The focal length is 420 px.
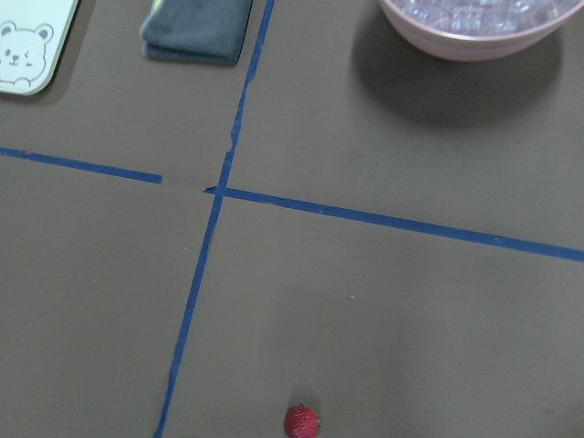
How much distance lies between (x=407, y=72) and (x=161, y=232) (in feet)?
1.025

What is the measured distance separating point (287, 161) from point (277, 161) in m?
0.011

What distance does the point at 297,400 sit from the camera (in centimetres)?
39.7

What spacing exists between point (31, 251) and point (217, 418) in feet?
0.948

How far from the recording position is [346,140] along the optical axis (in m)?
0.438

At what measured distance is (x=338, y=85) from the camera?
1.484 ft

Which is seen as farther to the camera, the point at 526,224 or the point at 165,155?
the point at 165,155

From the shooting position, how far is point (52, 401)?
445mm

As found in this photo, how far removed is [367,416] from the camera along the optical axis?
1.255 feet

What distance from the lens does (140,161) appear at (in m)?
0.483

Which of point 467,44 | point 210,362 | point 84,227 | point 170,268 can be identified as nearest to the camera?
point 467,44

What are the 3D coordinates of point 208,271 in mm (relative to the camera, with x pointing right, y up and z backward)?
(-88, -56, -440)

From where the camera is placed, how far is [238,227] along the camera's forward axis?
1.454 ft

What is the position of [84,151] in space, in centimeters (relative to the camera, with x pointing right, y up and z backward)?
(-24.8, 7.9, -50.1)

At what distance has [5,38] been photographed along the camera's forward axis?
55.4 centimetres

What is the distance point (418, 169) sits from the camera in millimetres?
417

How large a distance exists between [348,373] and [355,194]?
0.172 metres

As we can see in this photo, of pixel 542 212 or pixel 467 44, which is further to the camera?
pixel 542 212

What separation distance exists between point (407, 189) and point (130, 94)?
0.340 meters

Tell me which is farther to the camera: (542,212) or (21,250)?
(21,250)

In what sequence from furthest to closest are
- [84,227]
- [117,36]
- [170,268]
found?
1. [117,36]
2. [84,227]
3. [170,268]

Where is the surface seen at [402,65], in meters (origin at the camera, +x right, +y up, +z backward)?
(0.115, 0.160, -0.442)

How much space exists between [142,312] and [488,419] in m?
0.346
